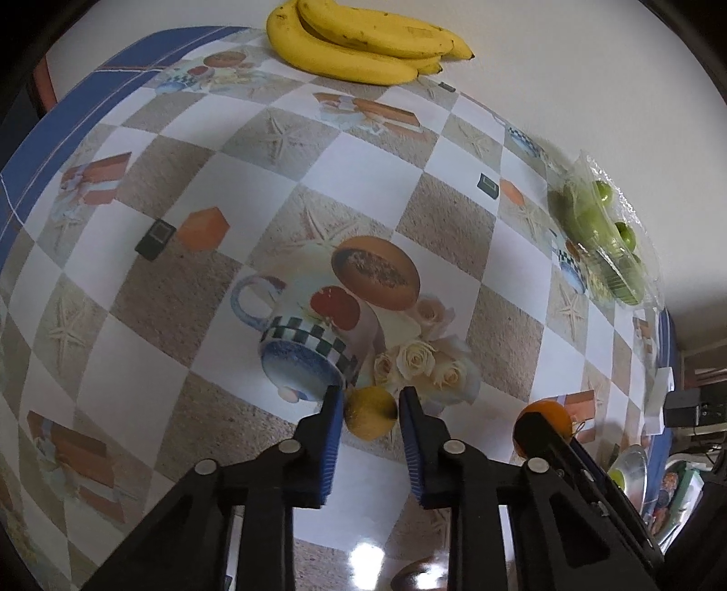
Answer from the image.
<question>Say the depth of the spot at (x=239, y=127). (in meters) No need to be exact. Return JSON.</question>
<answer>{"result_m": 0.15}</answer>
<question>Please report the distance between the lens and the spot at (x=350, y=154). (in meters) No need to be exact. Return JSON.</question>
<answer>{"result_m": 0.17}</answer>
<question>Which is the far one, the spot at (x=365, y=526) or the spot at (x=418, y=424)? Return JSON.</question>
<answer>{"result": "spot at (x=365, y=526)"}</answer>
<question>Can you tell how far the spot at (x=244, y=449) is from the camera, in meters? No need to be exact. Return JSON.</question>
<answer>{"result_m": 0.12}</answer>
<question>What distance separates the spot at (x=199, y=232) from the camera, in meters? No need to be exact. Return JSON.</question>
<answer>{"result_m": 0.13}</answer>
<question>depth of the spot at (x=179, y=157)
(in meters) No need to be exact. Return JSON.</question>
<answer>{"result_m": 0.13}</answer>
